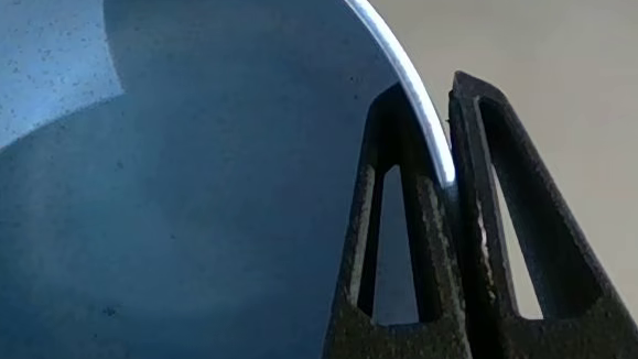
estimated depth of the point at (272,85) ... 16 centimetres
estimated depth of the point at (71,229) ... 18 centimetres
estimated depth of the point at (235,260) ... 17 centimetres
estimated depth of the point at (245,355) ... 17 centimetres
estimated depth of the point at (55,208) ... 18 centimetres
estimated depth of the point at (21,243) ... 17 centimetres
